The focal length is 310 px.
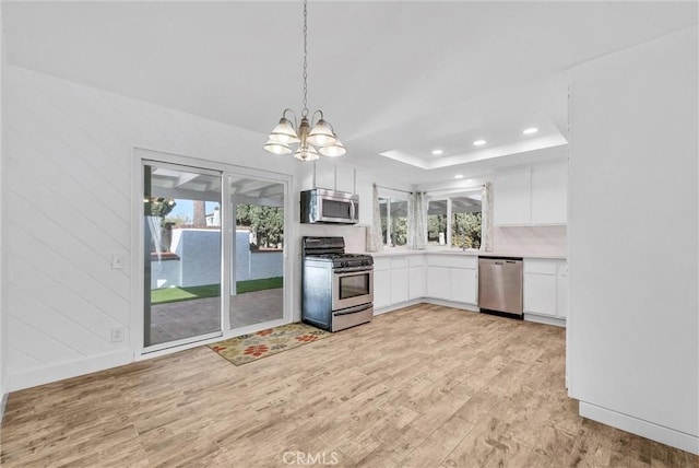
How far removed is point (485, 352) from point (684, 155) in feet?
7.38

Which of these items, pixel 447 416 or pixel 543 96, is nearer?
pixel 447 416

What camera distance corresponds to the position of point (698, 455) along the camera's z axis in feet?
5.47

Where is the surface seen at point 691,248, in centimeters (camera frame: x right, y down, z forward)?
(190, 8, 170)

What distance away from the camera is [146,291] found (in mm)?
3055

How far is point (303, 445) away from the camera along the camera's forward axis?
1739 mm

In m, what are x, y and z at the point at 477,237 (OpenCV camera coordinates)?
(2.38, 0.07, 5.68)

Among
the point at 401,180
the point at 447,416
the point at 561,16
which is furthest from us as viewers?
the point at 401,180

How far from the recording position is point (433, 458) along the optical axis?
1627mm

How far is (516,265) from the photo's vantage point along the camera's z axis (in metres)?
4.49

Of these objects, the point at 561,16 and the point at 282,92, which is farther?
the point at 282,92

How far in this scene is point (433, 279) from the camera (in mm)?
5477

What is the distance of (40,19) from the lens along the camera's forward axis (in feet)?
6.15

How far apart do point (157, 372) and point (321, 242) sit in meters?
2.48

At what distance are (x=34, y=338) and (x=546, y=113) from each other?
4762mm

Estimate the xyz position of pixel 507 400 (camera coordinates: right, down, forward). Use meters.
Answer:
(1.14, 1.20, 2.21)

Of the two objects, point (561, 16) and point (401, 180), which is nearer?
point (561, 16)

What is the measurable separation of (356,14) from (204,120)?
7.29 feet

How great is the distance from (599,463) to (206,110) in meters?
3.99

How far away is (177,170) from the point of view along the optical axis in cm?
325

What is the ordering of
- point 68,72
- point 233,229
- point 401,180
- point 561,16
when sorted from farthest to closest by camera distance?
point 401,180 → point 233,229 → point 68,72 → point 561,16

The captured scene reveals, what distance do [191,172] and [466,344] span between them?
3569 millimetres

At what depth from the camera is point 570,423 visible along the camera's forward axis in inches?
76.5
